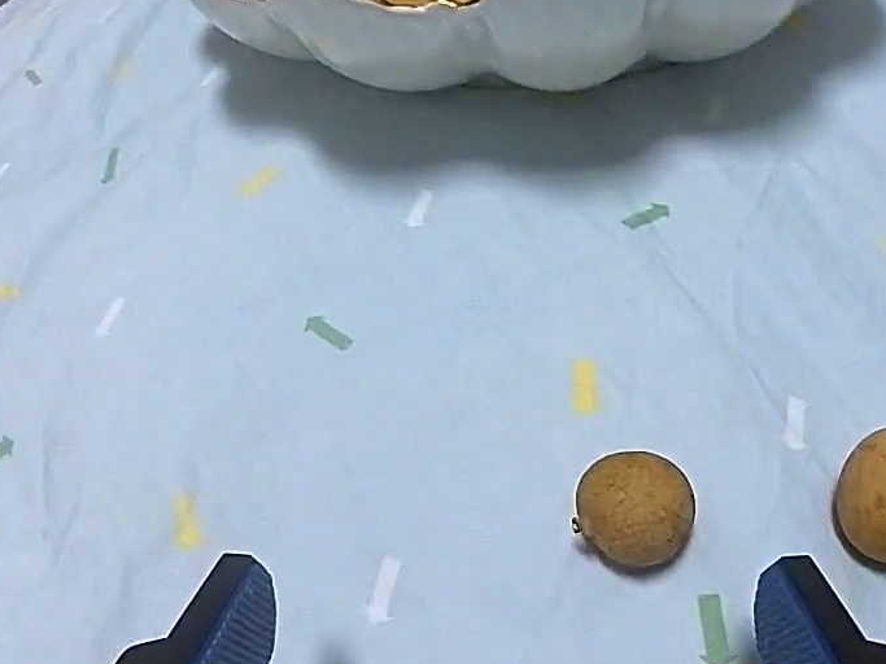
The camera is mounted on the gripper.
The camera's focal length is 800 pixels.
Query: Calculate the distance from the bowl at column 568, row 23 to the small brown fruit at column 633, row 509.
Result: Best guess: 11.4 cm.
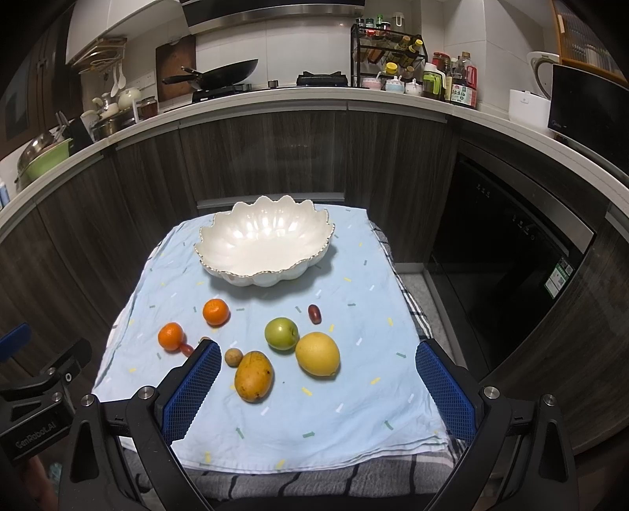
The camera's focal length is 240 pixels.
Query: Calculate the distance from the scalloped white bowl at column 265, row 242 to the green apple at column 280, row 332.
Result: Best guess: 27.1 cm.
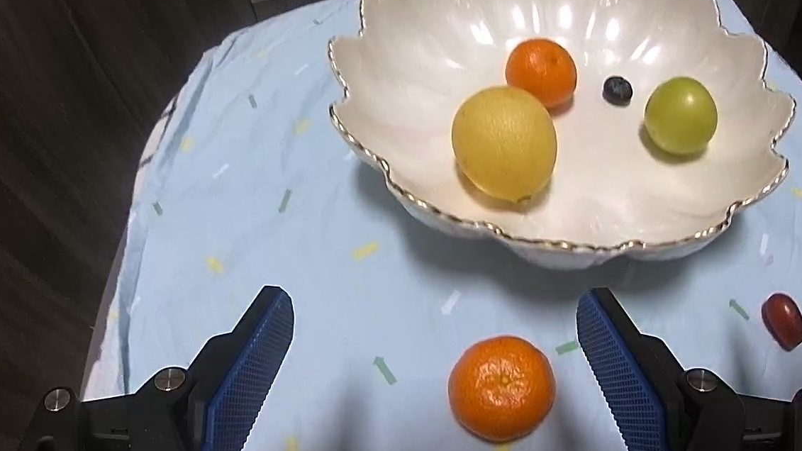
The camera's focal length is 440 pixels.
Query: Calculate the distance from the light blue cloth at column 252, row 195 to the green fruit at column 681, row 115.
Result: Best guess: 26.3 cm.
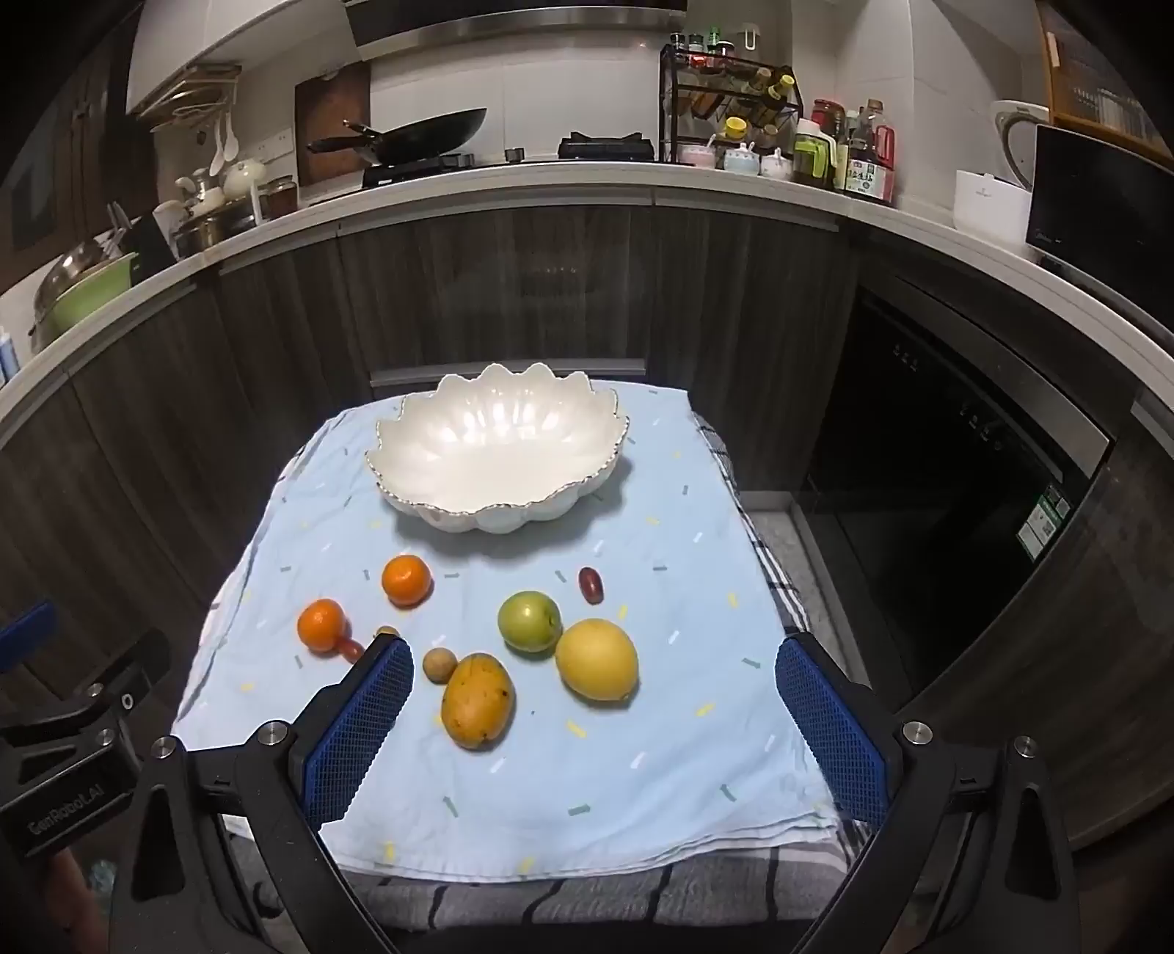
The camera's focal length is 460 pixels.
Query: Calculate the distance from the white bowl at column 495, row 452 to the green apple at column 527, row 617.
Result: Best guess: 26.7 cm.
